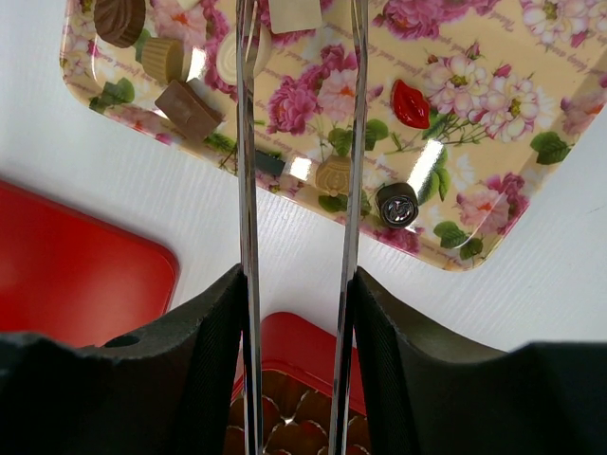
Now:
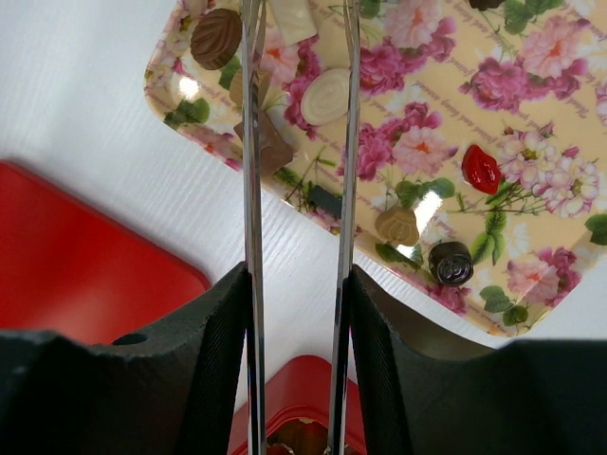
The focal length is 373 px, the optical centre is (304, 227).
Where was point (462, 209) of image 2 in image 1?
[399, 149]
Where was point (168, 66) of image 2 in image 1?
[82, 51]
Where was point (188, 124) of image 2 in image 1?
[115, 106]
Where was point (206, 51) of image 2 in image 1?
[110, 29]
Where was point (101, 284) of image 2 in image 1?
[79, 270]
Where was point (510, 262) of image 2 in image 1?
[459, 195]
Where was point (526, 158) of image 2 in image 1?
[457, 85]
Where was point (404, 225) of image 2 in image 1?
[339, 173]
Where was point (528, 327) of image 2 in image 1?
[483, 258]
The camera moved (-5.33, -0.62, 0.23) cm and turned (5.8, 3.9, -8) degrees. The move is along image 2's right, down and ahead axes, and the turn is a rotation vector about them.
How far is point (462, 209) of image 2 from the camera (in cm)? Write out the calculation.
Match in image 1: (399, 149)
Lens distortion: small
With the camera's turn undone = (399, 149) rotated by (-5.8, -3.9, 8) degrees = (378, 200)
Parallax in x = 378 − 462 = -84 px
Pixels from centre = 378 − 304 = 74 px
Depth = (focal length × move right − pixels from centre × move ahead) / parallax = (373 × (-5.33) − 74 × 0.23) / (-84) = (-1988.09 − 17.02) / (-84) = -2005.11 / (-84) = 23.9 cm
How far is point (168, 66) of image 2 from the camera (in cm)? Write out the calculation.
Match in image 1: (82, 51)
Lens distortion: small
With the camera's turn undone = (82, 51) rotated by (-5.8, -3.9, 8) degrees = (82, 59)
Parallax in x = 82 − 168 = -86 px
Pixels from centre = 82 − 304 = -222 px
Depth = (focal length × move right − pixels from centre × move ahead) / parallax = (373 × (-5.33) − (-222) × 0.23) / (-86) = (-1988.09 − (-51.06)) / (-86) = -1937.03 / (-86) = 22.5 cm
